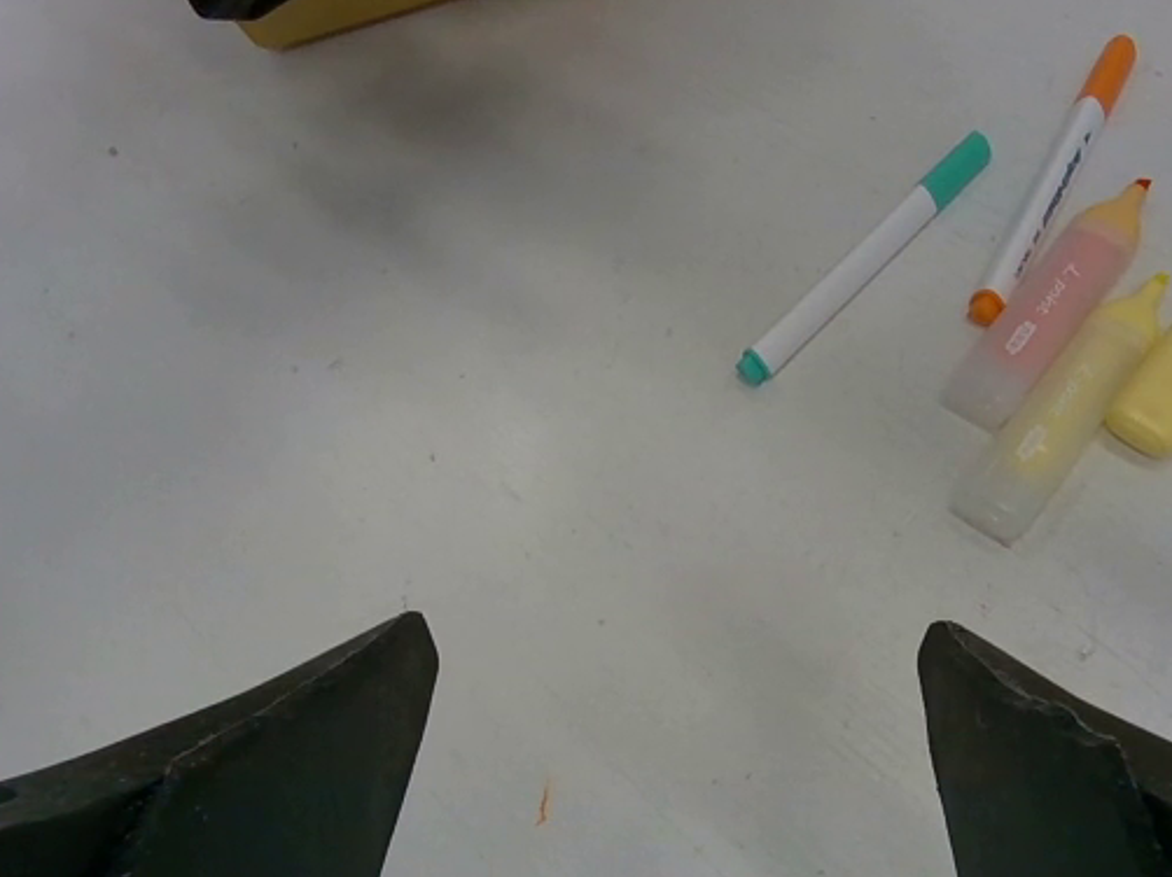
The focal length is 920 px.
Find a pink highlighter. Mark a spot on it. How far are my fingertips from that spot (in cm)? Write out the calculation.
Where the fingertips would meet: pixel (673, 643), depth ≈ 14.9 cm
Pink highlighter: pixel (1082, 264), depth ≈ 29.6 cm
Ahead = object depth - fingertip depth = 29.6 - 14.9 = 14.7 cm
Right of the fingertips ≈ 12.7 cm
Down from the fingertips ≈ -10.7 cm
Distance = √(ahead² + right² + down²) = √(14.7² + 12.7² + (-10.7)²) = 22.2 cm
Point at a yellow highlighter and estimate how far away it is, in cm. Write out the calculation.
Position in the image: (1047, 435)
Edges: (976, 529), (1167, 275)
Span in the image = √((1167 - 976)² + (529 - 275)²) = 318 px
Real span ≈ 10.5 cm
Depth = focal length · real span / span in the image = 920 · 10.5 / 318 = 30.4 cm
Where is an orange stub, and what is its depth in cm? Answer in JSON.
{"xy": [1114, 66], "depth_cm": 32.3}
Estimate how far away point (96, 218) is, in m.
0.43
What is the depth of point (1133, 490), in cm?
28.1
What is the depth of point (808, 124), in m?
0.35
